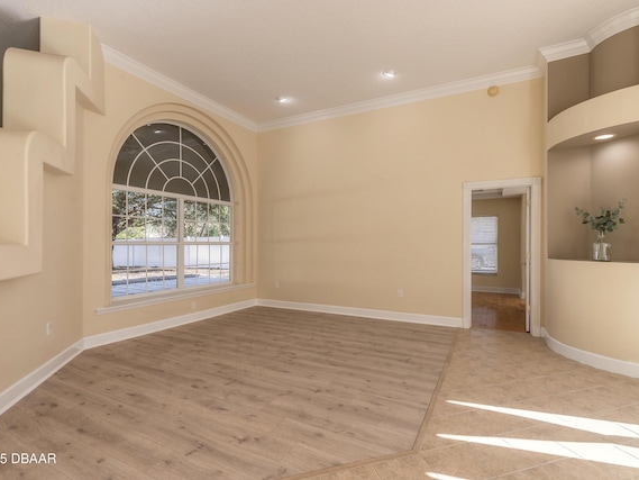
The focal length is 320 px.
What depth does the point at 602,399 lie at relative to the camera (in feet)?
7.79

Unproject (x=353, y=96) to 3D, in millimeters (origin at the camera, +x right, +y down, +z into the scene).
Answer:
(528, -2222, 4924)

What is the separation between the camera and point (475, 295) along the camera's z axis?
7.76 m

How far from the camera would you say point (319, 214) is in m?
5.63

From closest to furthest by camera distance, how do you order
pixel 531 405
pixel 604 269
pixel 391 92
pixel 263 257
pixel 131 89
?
pixel 531 405
pixel 604 269
pixel 131 89
pixel 391 92
pixel 263 257

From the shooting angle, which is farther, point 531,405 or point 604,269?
point 604,269

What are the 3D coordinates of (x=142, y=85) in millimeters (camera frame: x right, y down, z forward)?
(-2302, -2000, 4198)

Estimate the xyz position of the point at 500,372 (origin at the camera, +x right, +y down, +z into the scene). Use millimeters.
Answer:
(1682, 1230, 2924)

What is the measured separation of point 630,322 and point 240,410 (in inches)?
136

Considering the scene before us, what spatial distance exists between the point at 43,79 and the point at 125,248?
2.10 metres

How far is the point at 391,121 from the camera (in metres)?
5.01

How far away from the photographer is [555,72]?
12.4 ft

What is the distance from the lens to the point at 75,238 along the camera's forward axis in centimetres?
352

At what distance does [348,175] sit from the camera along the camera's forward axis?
5.36m

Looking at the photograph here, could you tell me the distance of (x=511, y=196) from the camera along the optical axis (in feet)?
26.0

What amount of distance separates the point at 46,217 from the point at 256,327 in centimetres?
268

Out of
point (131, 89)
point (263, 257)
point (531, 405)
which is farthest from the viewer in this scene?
point (263, 257)

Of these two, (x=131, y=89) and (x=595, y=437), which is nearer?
(x=595, y=437)

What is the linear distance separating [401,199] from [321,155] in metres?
1.65

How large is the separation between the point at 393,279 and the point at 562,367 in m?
2.35

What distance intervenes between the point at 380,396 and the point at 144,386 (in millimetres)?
1937

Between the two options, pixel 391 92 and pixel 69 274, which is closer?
pixel 69 274

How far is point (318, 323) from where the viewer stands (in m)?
4.81
